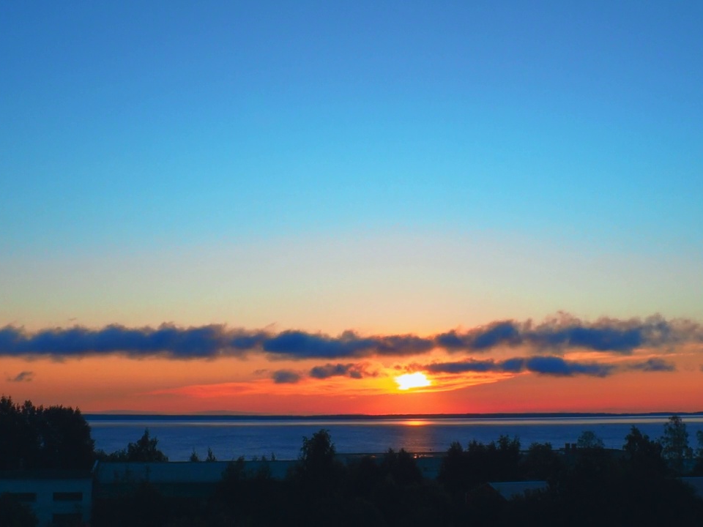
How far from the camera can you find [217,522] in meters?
34.4

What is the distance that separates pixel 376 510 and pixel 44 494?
85.5 ft

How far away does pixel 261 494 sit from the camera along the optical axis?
46649 millimetres

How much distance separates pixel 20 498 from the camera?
53.9 m

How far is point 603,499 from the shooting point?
123 ft

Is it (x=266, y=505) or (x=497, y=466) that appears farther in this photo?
(x=497, y=466)

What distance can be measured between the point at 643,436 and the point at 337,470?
38014 millimetres

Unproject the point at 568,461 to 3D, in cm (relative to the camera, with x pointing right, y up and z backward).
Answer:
(1872, -1709, -6846)

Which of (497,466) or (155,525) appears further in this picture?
(497,466)

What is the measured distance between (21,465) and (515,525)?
172ft

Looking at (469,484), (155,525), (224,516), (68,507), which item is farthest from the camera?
(469,484)

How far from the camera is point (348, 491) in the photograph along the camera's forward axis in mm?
51381

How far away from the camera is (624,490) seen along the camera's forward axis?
126ft

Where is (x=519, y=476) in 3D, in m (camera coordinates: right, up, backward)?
(13.88, -17.57, -65.60)

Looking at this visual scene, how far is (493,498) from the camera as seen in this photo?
4363 cm

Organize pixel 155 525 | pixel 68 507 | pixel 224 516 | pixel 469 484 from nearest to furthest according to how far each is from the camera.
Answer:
1. pixel 224 516
2. pixel 155 525
3. pixel 68 507
4. pixel 469 484

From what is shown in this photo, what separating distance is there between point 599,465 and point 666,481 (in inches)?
128

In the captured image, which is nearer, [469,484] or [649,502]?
[649,502]

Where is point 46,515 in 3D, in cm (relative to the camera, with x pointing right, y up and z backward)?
(-2043, -1691, -5376)

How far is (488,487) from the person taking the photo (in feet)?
154

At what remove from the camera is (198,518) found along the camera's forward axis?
3464 centimetres

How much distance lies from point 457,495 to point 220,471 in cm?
1887

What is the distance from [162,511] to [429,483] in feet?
59.2
